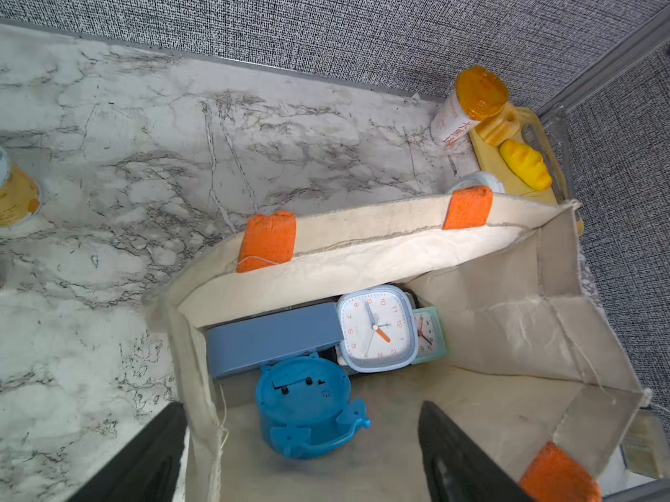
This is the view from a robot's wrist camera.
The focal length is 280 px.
| sideways alignment to the small mint clock @ (427, 334) | right: 6.7 inches |
| sideways move to the slate-blue rectangular clock @ (272, 337) | left: 1.0 inches |
| camera range to the round blue alarm clock @ (305, 408) | 11.2 inches |
| the square pale-blue clock @ (377, 329) left/right of gripper | right |
